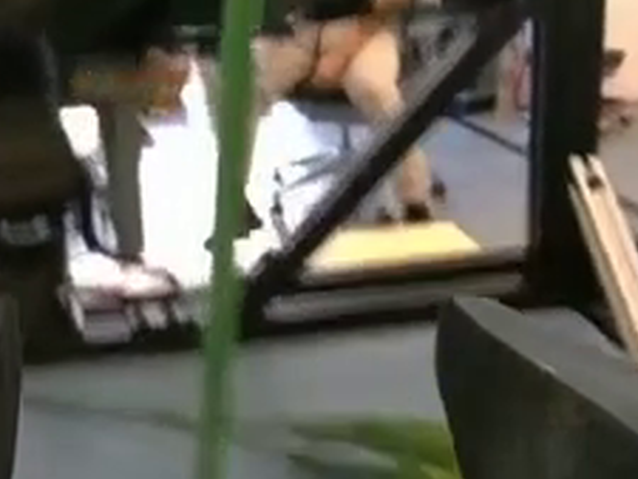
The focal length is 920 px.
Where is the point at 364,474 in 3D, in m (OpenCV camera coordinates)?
(0.019, 0.113, 0.464)

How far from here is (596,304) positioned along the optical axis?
25.65 inches

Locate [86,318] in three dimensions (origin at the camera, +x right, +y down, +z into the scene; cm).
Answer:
(-15.6, 5.3, 60.1)

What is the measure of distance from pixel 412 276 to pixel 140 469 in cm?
27.4

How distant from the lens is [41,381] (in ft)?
1.830

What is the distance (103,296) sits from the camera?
0.622 metres

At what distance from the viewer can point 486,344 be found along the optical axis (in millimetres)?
99

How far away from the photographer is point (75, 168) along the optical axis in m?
0.550

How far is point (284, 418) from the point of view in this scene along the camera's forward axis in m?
0.527

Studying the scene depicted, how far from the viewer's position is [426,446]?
458mm

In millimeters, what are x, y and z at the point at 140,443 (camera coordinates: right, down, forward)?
(-99, 111, 499)

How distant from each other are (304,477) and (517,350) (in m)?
0.396

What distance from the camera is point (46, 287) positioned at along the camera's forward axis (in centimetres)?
57.7

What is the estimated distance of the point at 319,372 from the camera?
57.4 cm

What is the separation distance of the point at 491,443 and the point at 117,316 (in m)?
0.530
